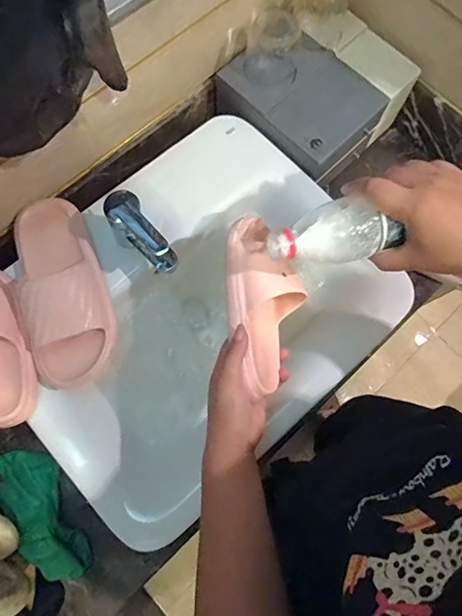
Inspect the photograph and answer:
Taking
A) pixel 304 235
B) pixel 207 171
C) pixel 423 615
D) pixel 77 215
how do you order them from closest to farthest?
pixel 423 615, pixel 304 235, pixel 77 215, pixel 207 171

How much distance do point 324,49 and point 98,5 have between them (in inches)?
17.12

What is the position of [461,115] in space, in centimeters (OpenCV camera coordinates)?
(38.1, -31.9, 69.3)

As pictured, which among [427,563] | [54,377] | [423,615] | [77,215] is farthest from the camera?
[77,215]

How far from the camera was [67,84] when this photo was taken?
43.9 cm

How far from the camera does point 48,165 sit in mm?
596

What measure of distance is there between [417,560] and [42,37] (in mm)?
509

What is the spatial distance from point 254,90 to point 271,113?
51 mm

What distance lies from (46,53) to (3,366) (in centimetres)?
38.8

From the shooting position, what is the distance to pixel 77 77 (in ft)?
1.474

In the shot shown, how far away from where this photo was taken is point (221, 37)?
0.656 meters

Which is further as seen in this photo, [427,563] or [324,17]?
[324,17]

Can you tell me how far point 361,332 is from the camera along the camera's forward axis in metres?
0.633

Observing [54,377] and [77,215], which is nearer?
[54,377]

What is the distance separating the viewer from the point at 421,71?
2.234 feet

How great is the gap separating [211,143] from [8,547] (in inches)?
25.45

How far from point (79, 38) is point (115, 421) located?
466 mm

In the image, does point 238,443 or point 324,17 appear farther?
point 324,17

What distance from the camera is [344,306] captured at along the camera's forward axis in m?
0.642

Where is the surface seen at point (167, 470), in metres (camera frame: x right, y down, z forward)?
(-0.087, 0.224, 0.577)

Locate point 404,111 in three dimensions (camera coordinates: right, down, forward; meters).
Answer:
(0.316, -0.359, 0.764)

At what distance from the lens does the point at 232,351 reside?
0.445 metres

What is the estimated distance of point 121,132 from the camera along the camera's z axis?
63.7 centimetres
